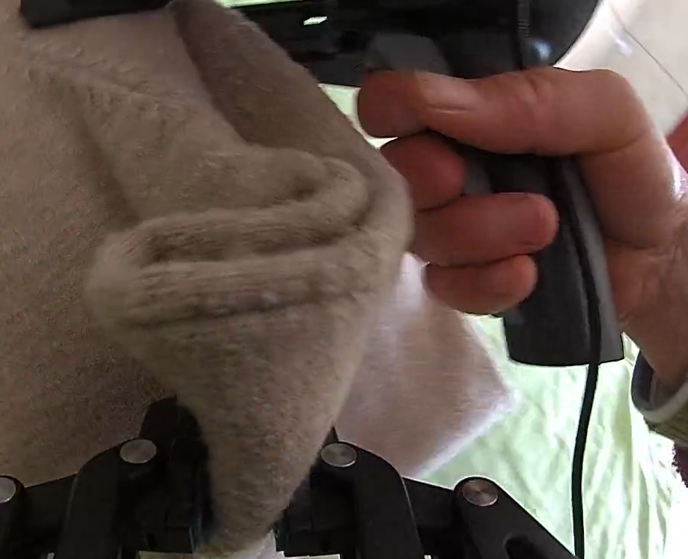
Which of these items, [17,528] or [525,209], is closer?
[17,528]

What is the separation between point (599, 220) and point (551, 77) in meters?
0.041

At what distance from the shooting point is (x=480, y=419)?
0.269 metres

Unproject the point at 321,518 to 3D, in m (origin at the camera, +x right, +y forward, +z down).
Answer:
(-0.002, 0.067, 0.038)

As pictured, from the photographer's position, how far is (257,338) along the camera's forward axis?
7.4 cm

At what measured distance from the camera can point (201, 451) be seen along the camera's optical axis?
0.074 metres

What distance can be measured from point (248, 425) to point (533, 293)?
0.085m

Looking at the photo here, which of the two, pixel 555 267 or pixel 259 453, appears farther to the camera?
pixel 555 267

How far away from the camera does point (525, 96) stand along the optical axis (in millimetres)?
104

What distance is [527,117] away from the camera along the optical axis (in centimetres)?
10.5

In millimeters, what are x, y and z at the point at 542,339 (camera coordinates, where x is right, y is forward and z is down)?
(57, 121, 17)

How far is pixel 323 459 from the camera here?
7.6 centimetres

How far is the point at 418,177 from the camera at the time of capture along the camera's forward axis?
4.65 inches

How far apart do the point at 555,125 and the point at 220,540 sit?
0.390 feet

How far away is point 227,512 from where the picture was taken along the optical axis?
0.071 meters

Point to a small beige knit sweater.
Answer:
(8,206)
